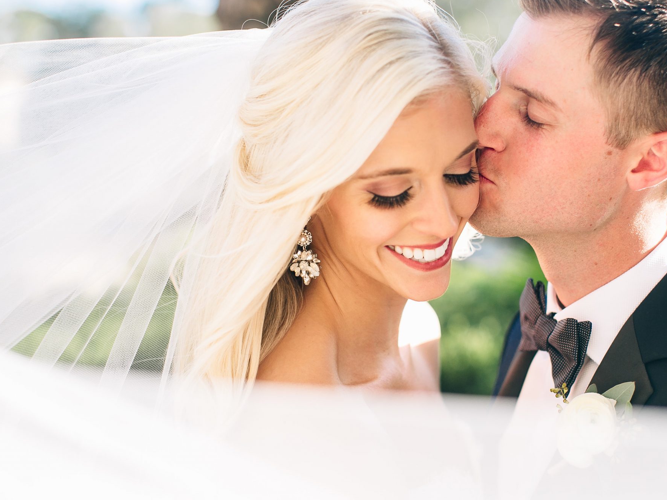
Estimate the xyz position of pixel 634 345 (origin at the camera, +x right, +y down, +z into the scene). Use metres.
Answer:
(0.95, 0.30, 2.44)

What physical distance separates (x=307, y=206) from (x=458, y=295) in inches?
192

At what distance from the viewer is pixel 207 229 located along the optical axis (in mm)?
2528

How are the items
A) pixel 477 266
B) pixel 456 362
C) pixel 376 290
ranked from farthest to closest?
pixel 477 266
pixel 456 362
pixel 376 290

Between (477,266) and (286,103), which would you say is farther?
(477,266)

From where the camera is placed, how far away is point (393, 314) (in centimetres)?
287

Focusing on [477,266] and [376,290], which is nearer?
[376,290]

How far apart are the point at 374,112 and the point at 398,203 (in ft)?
1.04

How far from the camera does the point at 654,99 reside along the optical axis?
8.62 ft

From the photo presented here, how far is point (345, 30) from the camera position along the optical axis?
7.50ft

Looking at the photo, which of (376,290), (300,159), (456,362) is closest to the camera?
(300,159)

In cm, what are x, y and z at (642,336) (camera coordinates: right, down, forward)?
(98, 27, 243)

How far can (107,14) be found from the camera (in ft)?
116

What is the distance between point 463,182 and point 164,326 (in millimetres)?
1091

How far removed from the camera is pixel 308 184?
7.59ft

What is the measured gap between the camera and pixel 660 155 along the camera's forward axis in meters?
2.72

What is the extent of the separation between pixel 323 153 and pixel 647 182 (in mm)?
1227

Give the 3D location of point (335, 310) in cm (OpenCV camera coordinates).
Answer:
(1, 20, 264)

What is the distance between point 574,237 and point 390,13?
41.2 inches

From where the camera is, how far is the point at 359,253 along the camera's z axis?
8.21ft

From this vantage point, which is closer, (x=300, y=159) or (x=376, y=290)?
(x=300, y=159)

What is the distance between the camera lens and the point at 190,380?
2.42 m

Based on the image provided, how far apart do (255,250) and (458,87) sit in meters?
0.82
